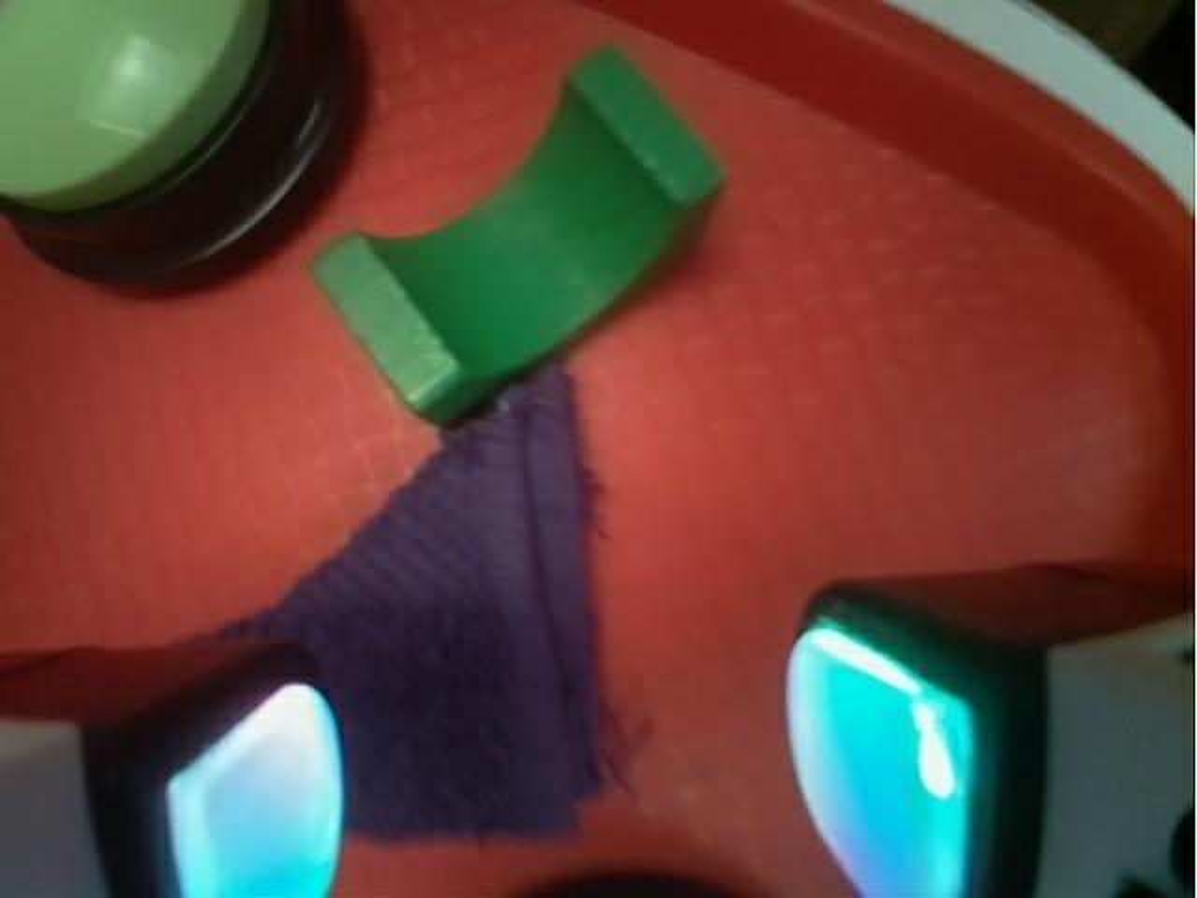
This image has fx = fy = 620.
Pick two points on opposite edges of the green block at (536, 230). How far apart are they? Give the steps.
Physical size ≈ 6.0 cm
Edge pixels: (368, 355), (684, 121)
Size in pixels = √((684 − 368)² + (355 − 121)²) = 393 px
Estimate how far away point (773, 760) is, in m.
0.115
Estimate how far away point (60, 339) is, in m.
0.128
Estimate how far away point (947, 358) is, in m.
0.117
